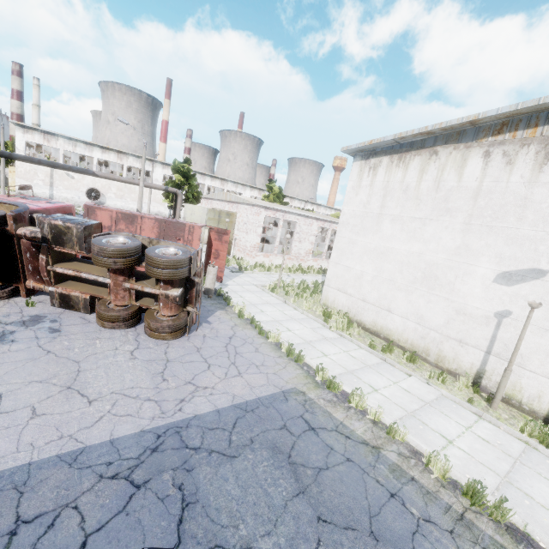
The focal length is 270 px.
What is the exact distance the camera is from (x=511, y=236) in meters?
8.55

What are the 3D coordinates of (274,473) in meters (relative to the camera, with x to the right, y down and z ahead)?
(-0.01, 3.34, 4.61)

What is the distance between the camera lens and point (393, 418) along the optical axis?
6789 millimetres

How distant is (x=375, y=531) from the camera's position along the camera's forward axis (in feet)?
13.4

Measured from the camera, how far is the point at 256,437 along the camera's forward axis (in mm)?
5395

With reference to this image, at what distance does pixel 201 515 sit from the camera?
3838mm

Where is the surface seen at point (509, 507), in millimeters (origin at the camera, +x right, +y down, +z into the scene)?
(4213, 4183, 4930)

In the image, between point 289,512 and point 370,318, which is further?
point 370,318

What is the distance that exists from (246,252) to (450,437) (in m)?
19.1

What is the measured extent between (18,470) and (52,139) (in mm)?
49687

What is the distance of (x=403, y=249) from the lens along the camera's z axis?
37.0ft

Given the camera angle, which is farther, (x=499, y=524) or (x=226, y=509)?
(x=499, y=524)

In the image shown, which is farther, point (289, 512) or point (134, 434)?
point (134, 434)

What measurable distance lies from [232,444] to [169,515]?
1527 millimetres

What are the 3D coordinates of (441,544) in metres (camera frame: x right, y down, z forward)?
(2.48, 4.02, 4.09)

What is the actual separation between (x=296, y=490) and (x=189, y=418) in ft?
7.96

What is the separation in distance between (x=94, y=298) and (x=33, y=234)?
2.58 metres

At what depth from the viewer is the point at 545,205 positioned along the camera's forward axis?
7.97 m

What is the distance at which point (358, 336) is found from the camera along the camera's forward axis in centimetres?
1177

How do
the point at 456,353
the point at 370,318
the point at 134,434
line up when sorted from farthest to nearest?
the point at 370,318 > the point at 456,353 > the point at 134,434

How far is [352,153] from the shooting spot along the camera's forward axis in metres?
13.4

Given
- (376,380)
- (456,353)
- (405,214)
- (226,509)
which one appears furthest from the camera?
(405,214)

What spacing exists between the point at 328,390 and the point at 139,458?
184 inches
